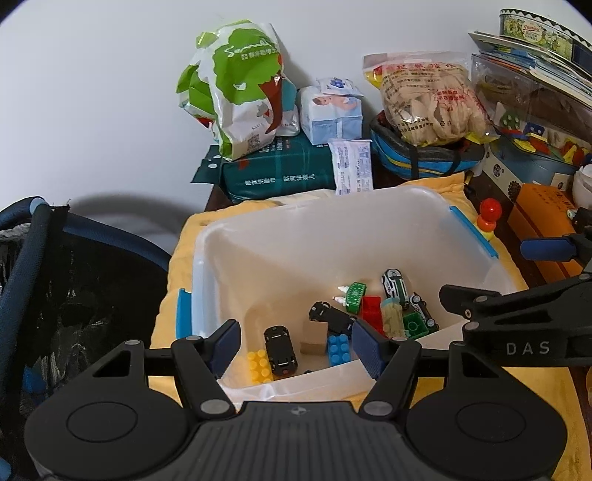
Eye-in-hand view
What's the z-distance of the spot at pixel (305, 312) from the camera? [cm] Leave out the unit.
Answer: 34.6
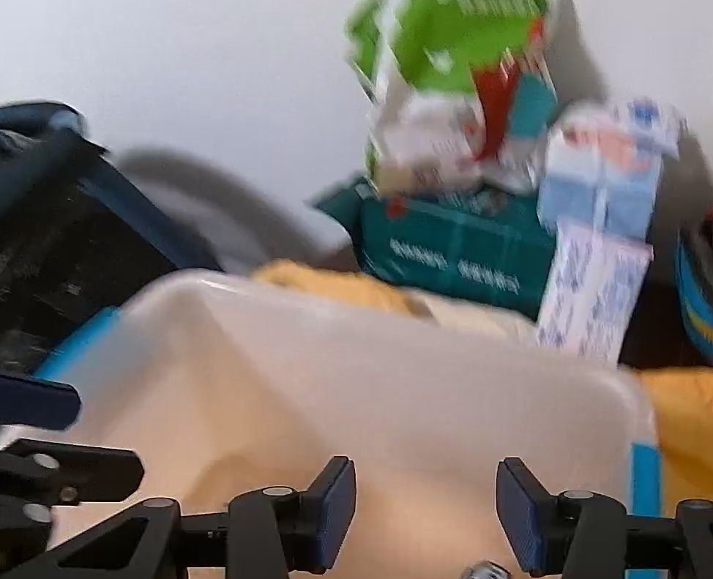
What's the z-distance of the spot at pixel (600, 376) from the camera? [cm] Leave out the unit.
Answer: 23.3
